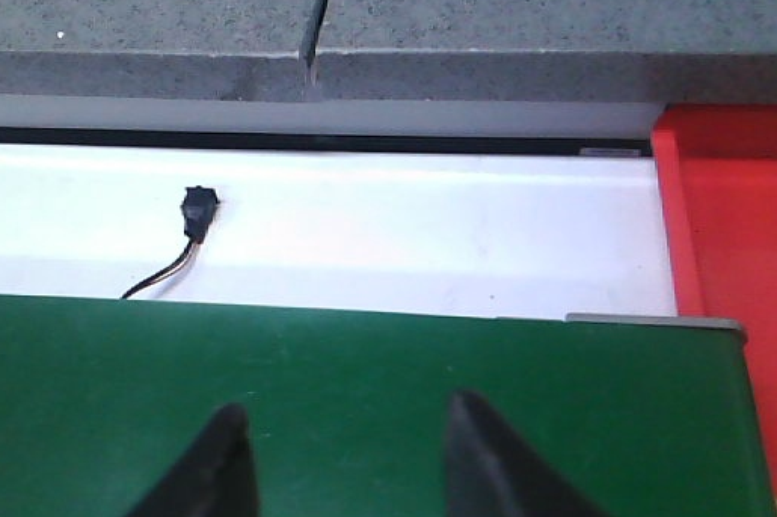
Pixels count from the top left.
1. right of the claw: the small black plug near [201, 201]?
No.
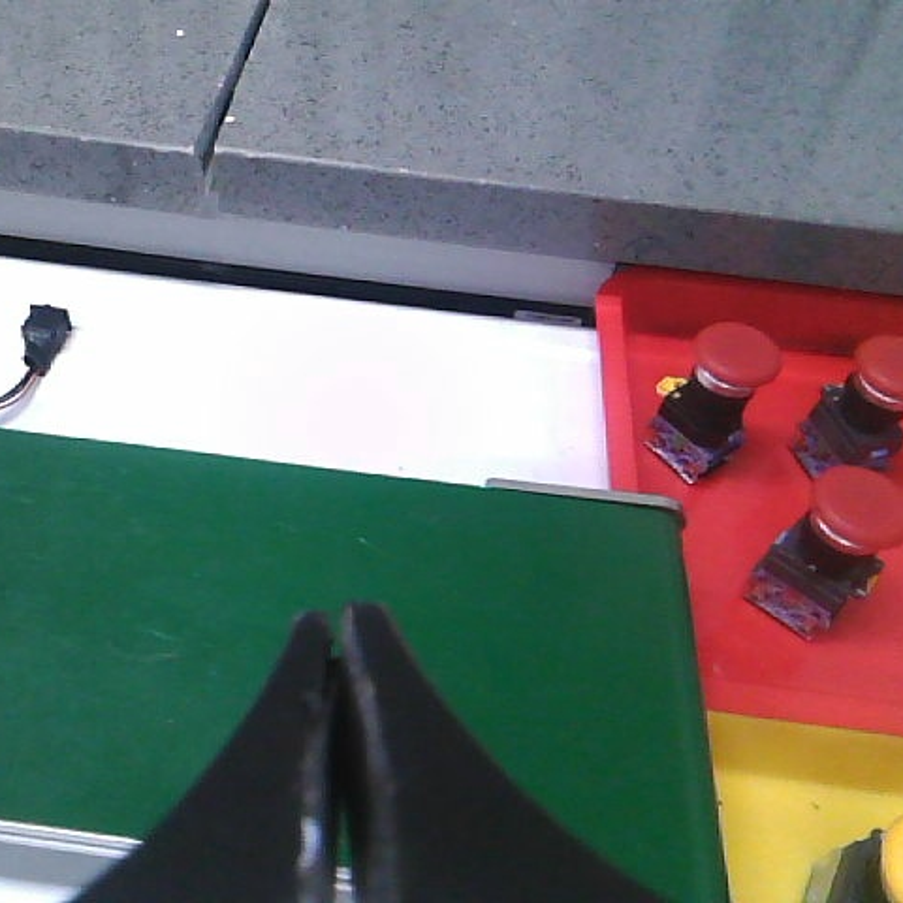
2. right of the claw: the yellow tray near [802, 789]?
Yes.
